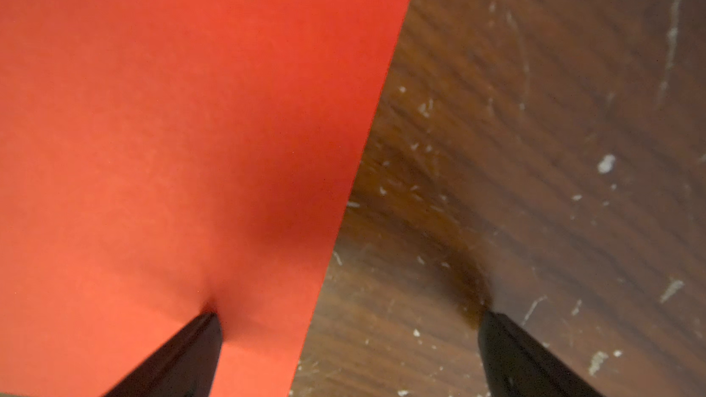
Pointing the fingers straight at the paper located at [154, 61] calls for a shift of 0.045 metres left and 0.079 metres up.
The estimated depth of the paper from the camera is 0.069 metres.
